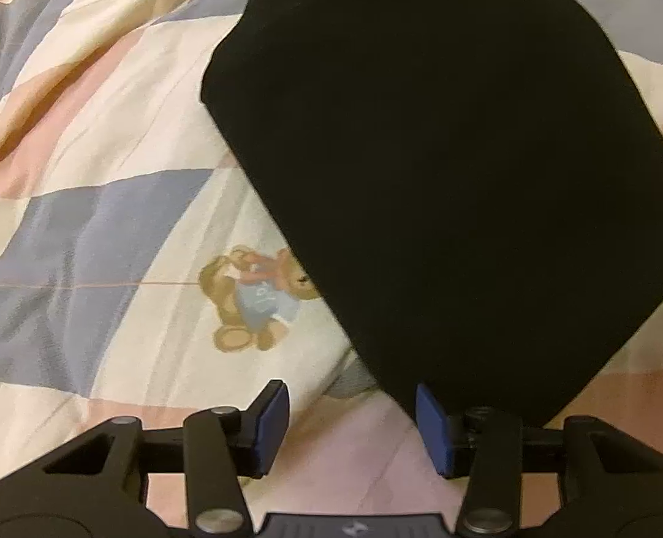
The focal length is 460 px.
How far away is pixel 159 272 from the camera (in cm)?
22.6

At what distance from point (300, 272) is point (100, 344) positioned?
115 mm

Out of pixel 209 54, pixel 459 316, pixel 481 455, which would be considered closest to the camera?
pixel 481 455

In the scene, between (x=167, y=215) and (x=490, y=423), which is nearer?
(x=490, y=423)

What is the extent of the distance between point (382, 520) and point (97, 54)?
338 mm

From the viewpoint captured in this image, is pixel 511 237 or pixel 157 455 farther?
pixel 511 237

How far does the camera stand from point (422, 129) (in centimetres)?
21.0

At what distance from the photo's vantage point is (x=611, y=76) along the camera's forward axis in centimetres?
22.4

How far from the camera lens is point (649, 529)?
0.158 feet

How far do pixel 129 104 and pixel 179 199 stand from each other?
85mm

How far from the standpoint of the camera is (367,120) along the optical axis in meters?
0.212

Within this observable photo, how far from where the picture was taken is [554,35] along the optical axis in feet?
0.735

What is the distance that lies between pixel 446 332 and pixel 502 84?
0.132 m

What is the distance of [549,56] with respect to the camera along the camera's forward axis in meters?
0.220

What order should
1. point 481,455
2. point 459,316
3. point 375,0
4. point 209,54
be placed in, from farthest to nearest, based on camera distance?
point 209,54 → point 375,0 → point 459,316 → point 481,455

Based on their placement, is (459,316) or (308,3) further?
(308,3)

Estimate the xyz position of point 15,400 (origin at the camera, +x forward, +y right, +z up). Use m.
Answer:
(0.212, -0.185, -0.074)

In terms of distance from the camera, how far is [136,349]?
218 millimetres

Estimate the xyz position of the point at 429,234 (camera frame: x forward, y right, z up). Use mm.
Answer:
(204, 44, 16)

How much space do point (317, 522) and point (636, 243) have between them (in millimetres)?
221

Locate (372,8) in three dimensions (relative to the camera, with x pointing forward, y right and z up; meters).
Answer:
(0.223, 0.021, 0.144)

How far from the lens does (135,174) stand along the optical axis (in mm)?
242

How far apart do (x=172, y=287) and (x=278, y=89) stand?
0.113 meters
